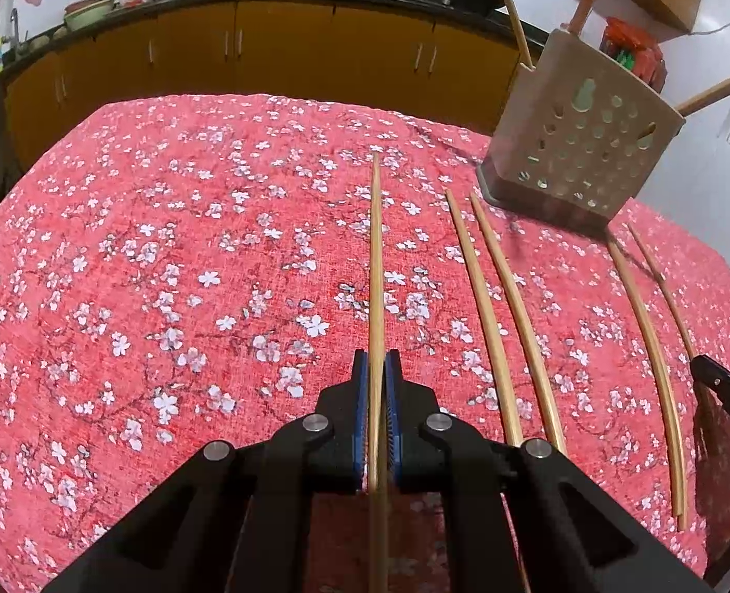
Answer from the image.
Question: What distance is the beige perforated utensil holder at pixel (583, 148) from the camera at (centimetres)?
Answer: That's 17.2 centimetres.

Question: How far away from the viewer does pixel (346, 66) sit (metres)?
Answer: Estimated at 1.013 metres.

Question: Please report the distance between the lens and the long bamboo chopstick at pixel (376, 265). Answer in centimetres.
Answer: About 16.6 centimetres.

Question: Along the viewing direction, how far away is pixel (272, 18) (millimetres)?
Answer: Around 821 millimetres.

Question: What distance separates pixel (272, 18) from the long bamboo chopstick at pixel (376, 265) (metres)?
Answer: Estimated: 1.254 metres.

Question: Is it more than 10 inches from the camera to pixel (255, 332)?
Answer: No

